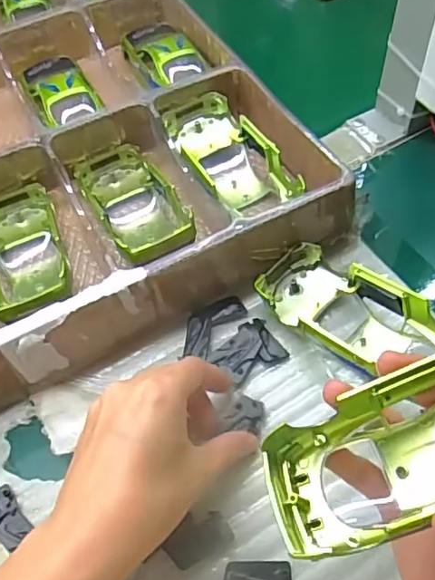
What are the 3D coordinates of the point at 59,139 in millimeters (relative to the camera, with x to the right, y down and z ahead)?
(-113, -108, 404)

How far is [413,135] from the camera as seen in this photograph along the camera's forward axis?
446 mm

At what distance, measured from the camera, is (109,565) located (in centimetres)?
21.9

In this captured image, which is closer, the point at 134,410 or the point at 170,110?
the point at 134,410

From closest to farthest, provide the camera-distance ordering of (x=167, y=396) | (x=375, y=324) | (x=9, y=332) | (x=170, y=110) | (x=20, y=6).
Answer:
(x=167, y=396) < (x=9, y=332) < (x=375, y=324) < (x=170, y=110) < (x=20, y=6)

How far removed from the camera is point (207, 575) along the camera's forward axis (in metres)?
0.272

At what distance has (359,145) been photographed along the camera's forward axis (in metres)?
0.445

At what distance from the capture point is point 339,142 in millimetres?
449

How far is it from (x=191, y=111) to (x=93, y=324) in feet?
0.661

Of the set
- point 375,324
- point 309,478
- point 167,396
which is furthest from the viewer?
point 375,324

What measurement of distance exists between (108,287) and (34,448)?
4.04 inches

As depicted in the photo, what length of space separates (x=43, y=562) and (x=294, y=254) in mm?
231

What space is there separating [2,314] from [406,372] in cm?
22.3

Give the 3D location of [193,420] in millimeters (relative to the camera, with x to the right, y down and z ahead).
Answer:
(-14, 74, 311)

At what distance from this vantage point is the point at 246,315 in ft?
1.169

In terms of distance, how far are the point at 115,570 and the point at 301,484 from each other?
84mm

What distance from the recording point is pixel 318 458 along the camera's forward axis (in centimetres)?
23.3

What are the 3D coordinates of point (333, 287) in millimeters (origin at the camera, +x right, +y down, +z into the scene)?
(75, -1, 357)

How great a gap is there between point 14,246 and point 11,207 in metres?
0.038

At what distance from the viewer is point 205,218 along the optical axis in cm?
39.7

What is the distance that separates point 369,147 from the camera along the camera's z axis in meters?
0.445

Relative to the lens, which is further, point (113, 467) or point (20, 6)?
point (20, 6)

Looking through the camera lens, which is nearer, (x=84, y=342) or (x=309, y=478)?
(x=309, y=478)
